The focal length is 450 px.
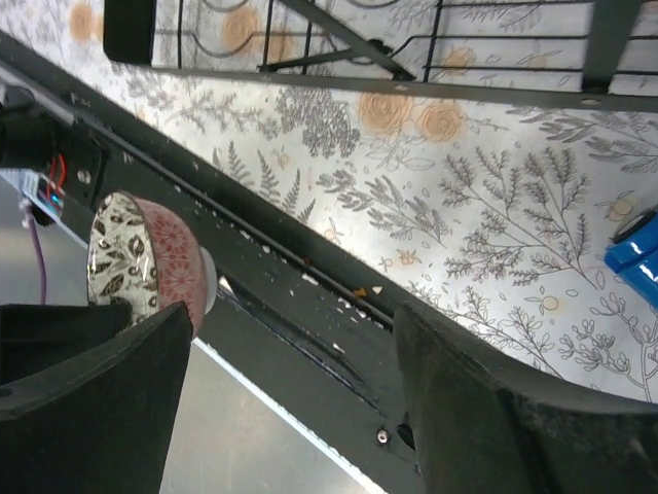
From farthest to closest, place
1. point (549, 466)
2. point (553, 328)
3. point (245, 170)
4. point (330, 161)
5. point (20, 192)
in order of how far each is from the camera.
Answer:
point (20, 192) > point (245, 170) > point (330, 161) > point (553, 328) > point (549, 466)

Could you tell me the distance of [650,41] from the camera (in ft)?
0.84

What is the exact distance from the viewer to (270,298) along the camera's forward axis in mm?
386

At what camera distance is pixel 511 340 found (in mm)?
305

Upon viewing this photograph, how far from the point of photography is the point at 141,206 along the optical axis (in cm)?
24.1

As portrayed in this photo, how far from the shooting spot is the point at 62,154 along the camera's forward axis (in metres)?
0.48

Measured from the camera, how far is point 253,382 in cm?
40.2

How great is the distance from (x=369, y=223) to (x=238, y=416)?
0.745 ft

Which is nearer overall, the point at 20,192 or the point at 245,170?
the point at 245,170

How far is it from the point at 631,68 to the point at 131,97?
0.41 meters

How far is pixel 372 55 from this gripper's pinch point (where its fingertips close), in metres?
0.14

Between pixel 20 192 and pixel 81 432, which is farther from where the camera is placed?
pixel 20 192

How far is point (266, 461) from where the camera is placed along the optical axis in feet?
1.34

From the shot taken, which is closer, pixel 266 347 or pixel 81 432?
pixel 81 432

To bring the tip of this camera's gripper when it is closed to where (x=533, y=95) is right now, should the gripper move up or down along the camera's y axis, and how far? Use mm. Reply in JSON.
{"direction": "up", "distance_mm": 106}

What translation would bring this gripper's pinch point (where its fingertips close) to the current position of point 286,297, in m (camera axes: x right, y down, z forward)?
(-0.024, 0.023, 0.230)

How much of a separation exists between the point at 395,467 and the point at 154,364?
29.8 cm

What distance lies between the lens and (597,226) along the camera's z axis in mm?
277

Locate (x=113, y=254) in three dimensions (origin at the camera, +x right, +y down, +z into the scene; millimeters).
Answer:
(-152, 5, 301)

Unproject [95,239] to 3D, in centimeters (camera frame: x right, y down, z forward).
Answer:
(-16.1, -0.5, 29.2)

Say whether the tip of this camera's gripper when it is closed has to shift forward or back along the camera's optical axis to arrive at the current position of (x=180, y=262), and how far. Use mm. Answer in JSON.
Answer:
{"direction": "forward", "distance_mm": 89}

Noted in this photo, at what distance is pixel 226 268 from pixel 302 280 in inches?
3.15

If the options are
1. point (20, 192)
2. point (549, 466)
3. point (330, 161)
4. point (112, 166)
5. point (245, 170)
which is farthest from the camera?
point (20, 192)

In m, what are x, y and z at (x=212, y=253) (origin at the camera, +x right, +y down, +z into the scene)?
(-0.110, 0.006, 0.408)

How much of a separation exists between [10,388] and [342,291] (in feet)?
0.97

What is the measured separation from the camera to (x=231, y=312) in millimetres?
403

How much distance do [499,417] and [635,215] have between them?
248mm
